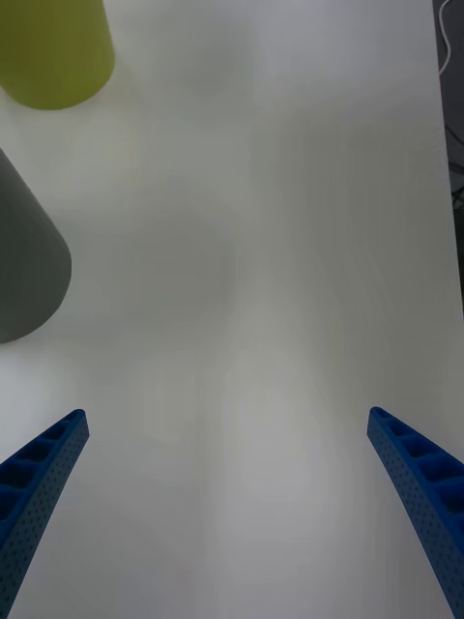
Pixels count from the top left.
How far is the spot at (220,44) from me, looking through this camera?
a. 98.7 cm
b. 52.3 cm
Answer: b
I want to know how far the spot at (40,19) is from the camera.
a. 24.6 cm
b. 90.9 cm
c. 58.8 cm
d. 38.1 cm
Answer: d
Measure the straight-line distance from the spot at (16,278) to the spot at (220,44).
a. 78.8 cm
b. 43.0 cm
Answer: b
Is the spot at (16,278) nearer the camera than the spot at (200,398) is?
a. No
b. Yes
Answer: b
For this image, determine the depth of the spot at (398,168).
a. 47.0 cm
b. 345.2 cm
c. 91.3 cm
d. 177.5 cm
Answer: a
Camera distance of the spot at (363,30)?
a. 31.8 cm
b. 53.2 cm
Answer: b
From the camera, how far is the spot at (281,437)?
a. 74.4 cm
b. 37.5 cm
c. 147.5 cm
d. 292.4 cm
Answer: b
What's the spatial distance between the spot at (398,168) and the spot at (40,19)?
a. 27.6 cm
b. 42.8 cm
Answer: b
